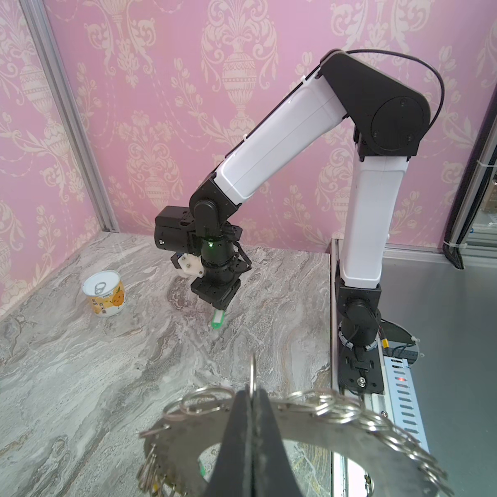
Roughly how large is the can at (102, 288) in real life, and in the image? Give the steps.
Physical size ≈ 9.3 cm
Endpoints: (97, 273), (112, 315)
Size in pixels = √((112 - 97)² + (315 - 273)²) = 45 px
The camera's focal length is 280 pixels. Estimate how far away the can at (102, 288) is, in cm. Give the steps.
Depth = focal length × physical size / size in pixels = 280 × 9.3 / 45 = 57.9 cm
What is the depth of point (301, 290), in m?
0.642
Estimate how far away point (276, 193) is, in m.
0.759
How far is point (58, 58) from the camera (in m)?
0.693
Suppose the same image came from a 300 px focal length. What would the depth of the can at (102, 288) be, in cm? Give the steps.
Depth = focal length × physical size / size in pixels = 300 × 9.3 / 45 = 62.0 cm
